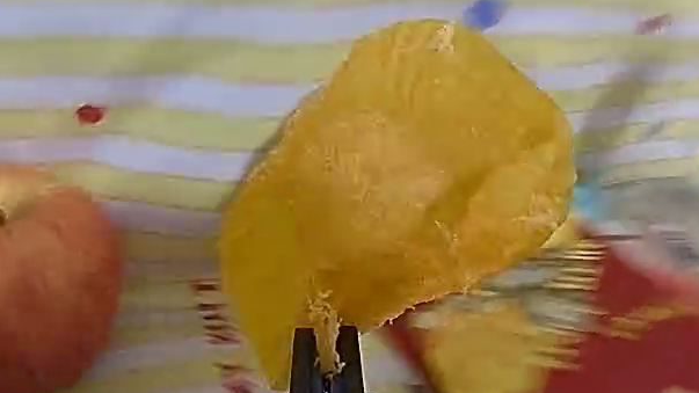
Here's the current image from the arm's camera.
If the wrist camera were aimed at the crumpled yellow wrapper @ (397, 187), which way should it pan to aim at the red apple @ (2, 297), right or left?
left
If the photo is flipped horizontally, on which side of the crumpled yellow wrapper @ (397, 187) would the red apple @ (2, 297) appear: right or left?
right
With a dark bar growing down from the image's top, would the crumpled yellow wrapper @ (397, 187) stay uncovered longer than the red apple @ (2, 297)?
no
